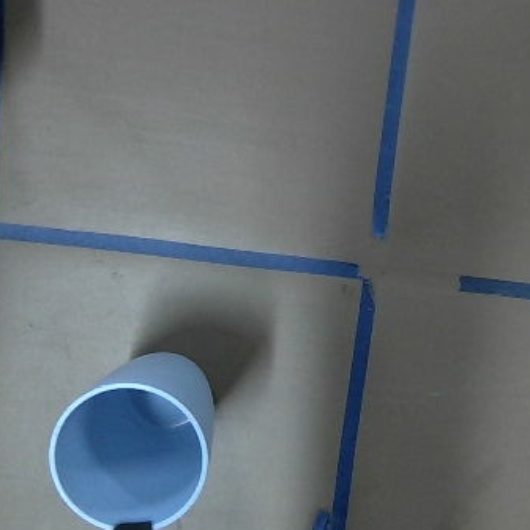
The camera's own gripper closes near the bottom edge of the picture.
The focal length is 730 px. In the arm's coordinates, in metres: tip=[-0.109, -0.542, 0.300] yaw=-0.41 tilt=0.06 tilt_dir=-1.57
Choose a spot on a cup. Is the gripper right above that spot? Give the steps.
Cup: at (130, 444)
Going straight down, the gripper lands at: (334, 279)
Gap right in the image ≈ -0.125 m
Gap up in the image ≈ -0.094 m
Image right, in the arm's axes = (cos(yaw), sin(yaw)) = (cos(-0.41), sin(-0.41)) = (0.917, -0.399)
Image up, in the arm's axes = (-sin(yaw), cos(yaw)) = (0.399, 0.917)
Move = gap right × image right + gap up × image up = -0.125 × (0.917, -0.399) + (-0.094) × (0.399, 0.917) = (-0.152, -0.036) m
Target = tip + move = (-0.109, -0.542) + (-0.152, -0.036) = (-0.261, -0.578) m
Distance to move = √((-0.152)² + (-0.036)²) = 0.156 m
Lined up (within 0.02 m)? 0.156 ≥ 0.02, so no
